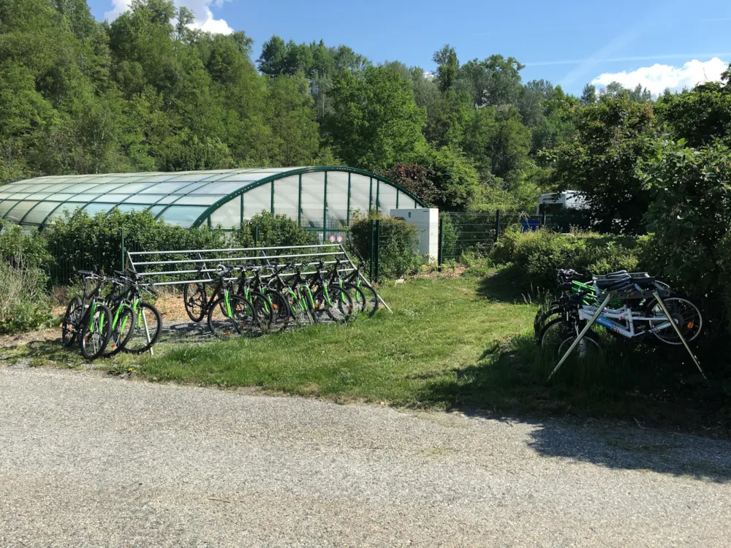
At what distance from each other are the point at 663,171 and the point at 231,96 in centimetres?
5651

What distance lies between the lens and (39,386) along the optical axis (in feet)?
20.0

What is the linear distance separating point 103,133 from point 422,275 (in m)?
25.5

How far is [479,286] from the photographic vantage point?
13766 mm

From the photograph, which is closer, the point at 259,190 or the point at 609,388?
the point at 609,388

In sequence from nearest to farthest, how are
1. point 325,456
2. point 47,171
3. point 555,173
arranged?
point 325,456, point 555,173, point 47,171

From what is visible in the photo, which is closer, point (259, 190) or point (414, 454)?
point (414, 454)

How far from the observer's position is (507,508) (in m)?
3.45

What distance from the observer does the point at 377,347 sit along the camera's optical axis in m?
7.70

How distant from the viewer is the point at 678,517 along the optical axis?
3.36 m

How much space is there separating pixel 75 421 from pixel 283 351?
2872mm

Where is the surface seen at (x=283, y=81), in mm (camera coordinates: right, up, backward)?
(-8719, 20423, -63062)

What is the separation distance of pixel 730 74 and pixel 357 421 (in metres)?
15.5

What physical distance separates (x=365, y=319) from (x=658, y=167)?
17.1ft

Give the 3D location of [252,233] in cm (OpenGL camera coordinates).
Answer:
(-266, 96, -1402)

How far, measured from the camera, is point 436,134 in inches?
2591

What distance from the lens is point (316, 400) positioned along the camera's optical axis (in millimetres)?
5691

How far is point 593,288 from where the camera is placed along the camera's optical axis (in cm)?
638

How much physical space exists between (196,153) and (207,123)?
15.2 m

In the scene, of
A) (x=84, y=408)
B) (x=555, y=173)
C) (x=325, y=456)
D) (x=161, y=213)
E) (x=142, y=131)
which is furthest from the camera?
(x=142, y=131)

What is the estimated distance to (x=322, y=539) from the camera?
308cm

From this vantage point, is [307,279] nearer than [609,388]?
No

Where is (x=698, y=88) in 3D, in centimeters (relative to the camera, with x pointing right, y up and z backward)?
(891, 498, -1591)
